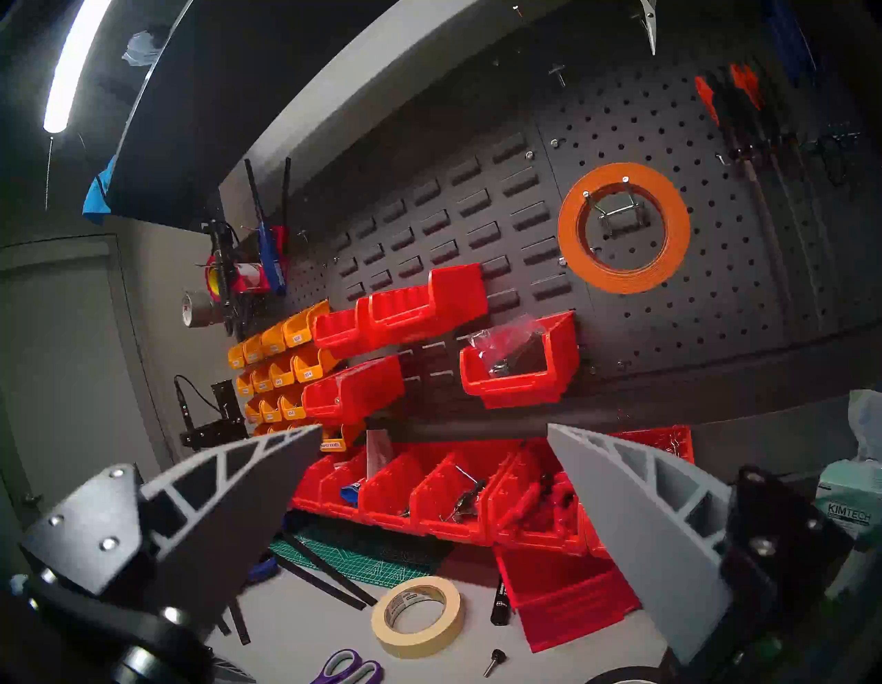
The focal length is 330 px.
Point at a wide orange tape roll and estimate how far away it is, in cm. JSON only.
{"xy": [611, 179], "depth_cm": 27.4}
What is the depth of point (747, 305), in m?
0.33
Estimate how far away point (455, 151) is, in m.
0.49
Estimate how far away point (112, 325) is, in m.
1.79
